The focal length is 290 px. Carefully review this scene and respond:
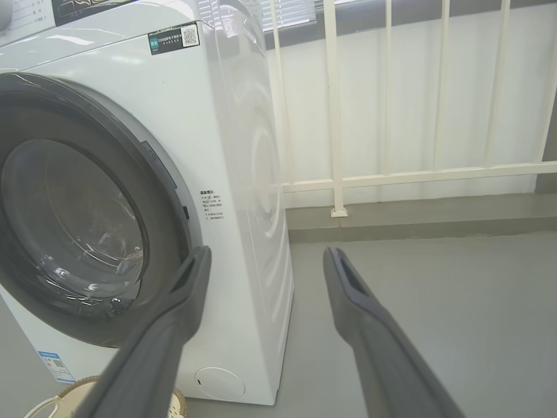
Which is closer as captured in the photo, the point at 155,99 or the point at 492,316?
the point at 155,99

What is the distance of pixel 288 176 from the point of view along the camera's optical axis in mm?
1437

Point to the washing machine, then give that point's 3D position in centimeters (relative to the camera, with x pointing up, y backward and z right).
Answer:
[235,151], at (8.6, -43.7, -6.6)

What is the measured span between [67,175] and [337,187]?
1076mm

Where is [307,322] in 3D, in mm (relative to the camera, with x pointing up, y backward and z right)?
(-336, -828, 83)

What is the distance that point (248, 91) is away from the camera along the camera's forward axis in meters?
0.521

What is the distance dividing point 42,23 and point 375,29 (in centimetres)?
119.7

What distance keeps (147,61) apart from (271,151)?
15.20 inches

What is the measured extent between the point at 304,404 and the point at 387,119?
1.155m

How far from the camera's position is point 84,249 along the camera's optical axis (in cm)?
56.0

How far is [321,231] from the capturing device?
127.8 cm

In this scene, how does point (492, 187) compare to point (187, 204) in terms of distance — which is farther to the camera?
point (492, 187)

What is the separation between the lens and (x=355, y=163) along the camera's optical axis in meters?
1.398

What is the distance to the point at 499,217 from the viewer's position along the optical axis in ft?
3.839

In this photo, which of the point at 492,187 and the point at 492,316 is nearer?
the point at 492,316

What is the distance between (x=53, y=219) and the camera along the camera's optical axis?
0.545 m

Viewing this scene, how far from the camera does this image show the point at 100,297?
0.511 meters

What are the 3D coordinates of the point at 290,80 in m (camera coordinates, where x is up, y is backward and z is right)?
(0.566, -1.312, 0.047)
